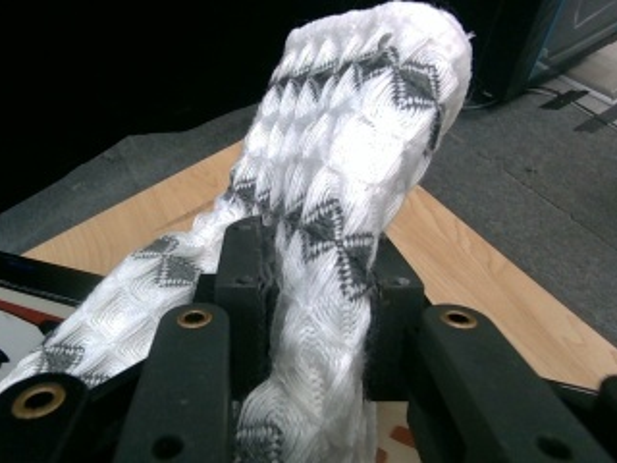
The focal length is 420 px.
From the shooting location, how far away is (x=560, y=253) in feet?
3.918

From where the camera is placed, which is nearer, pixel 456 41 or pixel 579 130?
pixel 456 41

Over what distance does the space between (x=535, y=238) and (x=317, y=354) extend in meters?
1.307

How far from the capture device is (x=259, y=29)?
47.79 inches

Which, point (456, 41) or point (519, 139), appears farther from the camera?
point (519, 139)

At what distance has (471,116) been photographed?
1.519 m

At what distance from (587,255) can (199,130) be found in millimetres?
1221

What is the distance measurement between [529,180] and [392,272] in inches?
56.27

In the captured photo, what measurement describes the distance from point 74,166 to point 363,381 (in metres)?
1.401

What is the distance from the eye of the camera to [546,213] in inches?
50.11

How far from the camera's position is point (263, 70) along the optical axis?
1317 millimetres

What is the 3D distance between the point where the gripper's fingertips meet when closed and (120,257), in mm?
404

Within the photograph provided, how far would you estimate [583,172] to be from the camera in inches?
53.30

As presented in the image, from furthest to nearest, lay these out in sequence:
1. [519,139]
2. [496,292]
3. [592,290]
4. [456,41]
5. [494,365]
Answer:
[519,139] → [592,290] → [496,292] → [456,41] → [494,365]

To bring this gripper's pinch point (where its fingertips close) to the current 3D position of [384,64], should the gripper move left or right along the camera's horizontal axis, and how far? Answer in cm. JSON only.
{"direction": "right", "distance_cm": 1.8}

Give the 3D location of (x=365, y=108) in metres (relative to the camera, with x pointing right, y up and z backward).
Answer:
(0.011, 0.024, -0.085)

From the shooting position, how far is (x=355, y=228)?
0.079 m

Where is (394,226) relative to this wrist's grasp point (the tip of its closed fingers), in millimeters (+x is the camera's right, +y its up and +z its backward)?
(96, 12, -365)

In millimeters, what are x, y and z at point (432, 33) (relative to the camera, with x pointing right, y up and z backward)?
(24, 39, -86)

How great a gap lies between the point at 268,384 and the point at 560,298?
1.231 metres

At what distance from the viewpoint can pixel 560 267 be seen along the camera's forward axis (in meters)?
1.171

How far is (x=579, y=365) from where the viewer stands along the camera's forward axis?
1.248ft

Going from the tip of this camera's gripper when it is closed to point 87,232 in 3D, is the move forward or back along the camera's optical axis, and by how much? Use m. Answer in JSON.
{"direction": "forward", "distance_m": 0.369}

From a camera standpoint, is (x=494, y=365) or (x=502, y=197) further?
(x=502, y=197)

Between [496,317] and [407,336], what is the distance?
1.212ft

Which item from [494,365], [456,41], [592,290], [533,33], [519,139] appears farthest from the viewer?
[519,139]

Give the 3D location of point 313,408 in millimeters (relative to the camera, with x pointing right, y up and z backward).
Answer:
(1, -32, -76)
